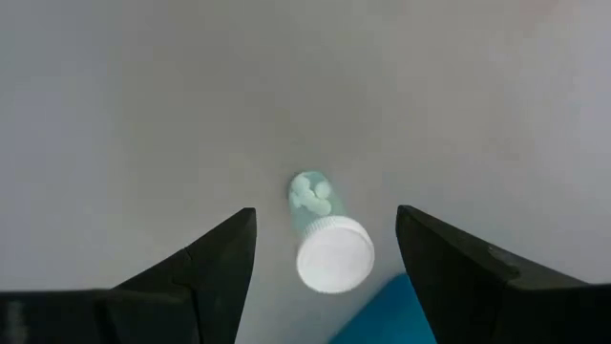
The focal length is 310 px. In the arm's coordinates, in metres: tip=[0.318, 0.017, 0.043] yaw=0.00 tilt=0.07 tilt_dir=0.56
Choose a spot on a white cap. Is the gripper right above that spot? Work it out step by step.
White cap: pixel (336, 254)
Going straight down, the gripper lands at: (332, 222)
Offset right in the picture: about 0.000 m
Offset up in the picture: about -0.005 m
Picture right, in the arm's axes = (cos(yaw), sin(yaw)) = (cos(0.00), sin(0.00)) = (1.000, 0.000)
Picture up, in the arm's axes = (-sin(yaw), cos(yaw)) = (0.000, 1.000)
Move = offset right * picture right + offset up * picture up = 0.000 * (1.000, 0.000) + (-0.005) * (0.000, 1.000) = (0.000, -0.005) m
New position = tip + move = (0.318, 0.017) + (0.000, -0.005) = (0.318, 0.012) m
Length of the move = sqrt(0.000^2 + (-0.005)^2) = 0.005 m
Lined up (within 0.02 m)? 0.005 < 0.02, so yes
